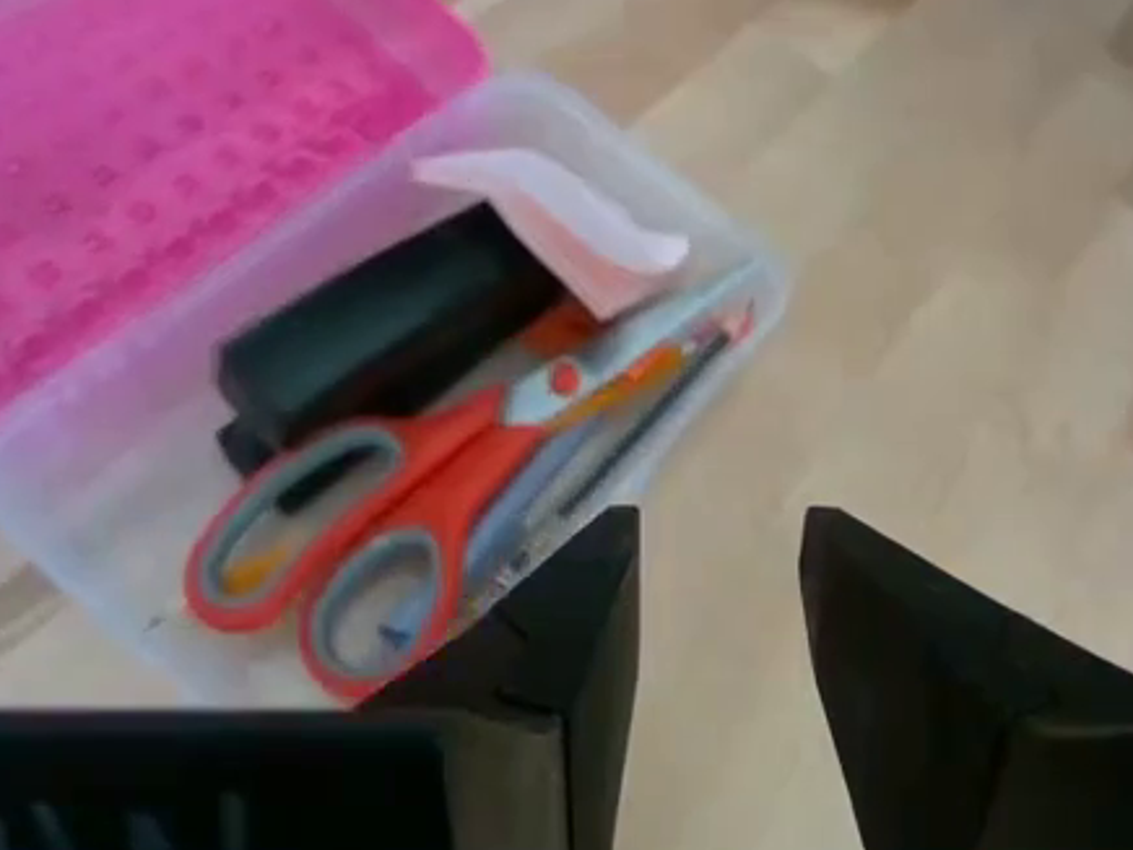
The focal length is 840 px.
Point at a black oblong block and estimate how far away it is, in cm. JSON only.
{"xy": [378, 336], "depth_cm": 21.6}
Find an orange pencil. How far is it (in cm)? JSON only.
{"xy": [661, 367], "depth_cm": 26.4}
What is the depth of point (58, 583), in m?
0.206
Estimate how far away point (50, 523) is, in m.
0.204
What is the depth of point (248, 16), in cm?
29.7
